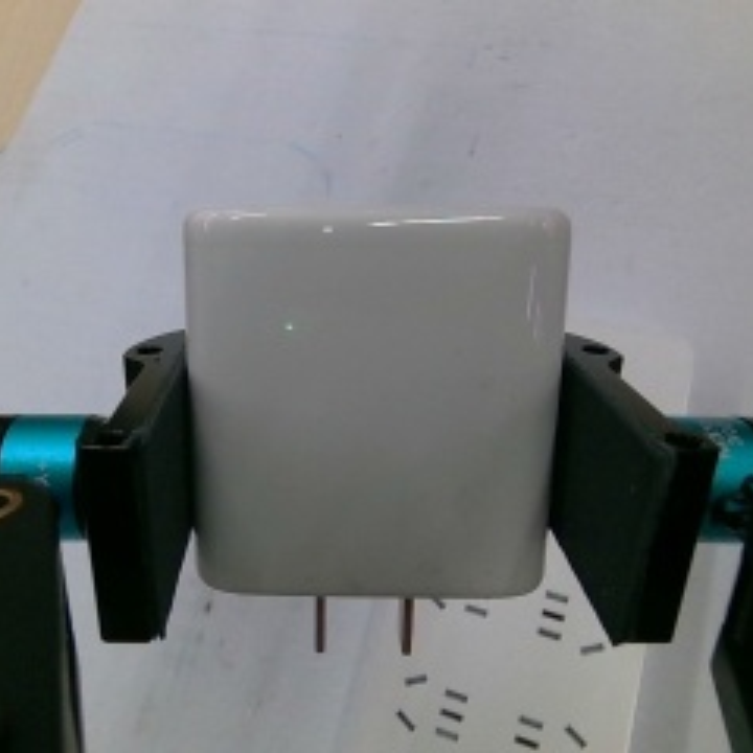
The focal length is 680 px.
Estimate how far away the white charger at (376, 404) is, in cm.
7.7
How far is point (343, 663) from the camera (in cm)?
27.2
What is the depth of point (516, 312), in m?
0.073
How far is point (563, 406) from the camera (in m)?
0.079
